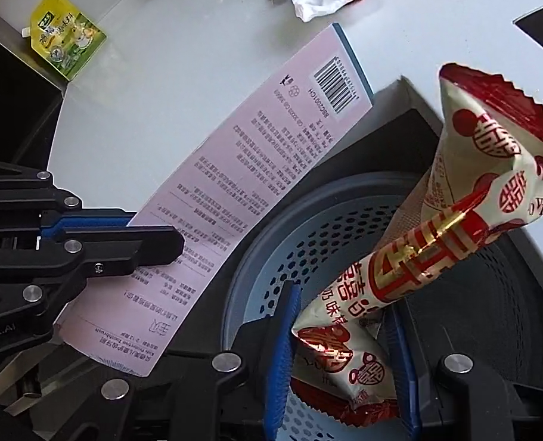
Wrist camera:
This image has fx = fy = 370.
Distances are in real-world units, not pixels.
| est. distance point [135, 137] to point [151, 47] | 18 cm |
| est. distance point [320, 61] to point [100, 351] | 17 cm |
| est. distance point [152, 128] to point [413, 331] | 35 cm |
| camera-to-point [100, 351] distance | 16 cm |
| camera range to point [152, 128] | 37 cm |
